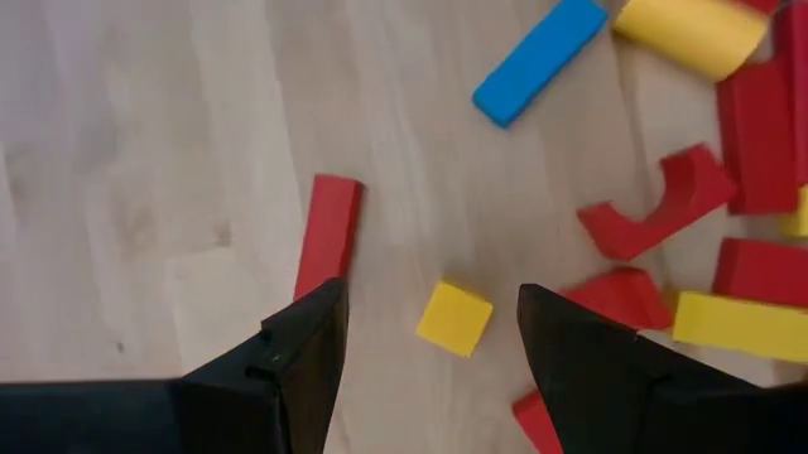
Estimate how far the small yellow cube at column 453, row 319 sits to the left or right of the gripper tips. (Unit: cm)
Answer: Looks like 1.3 centimeters right.
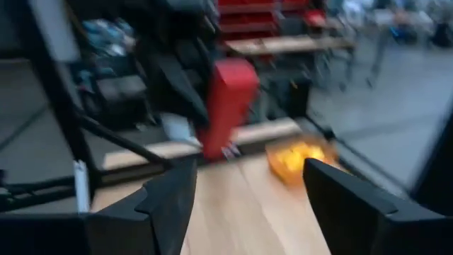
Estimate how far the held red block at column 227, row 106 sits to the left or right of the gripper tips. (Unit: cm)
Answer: Looks like 1.1 centimeters left.
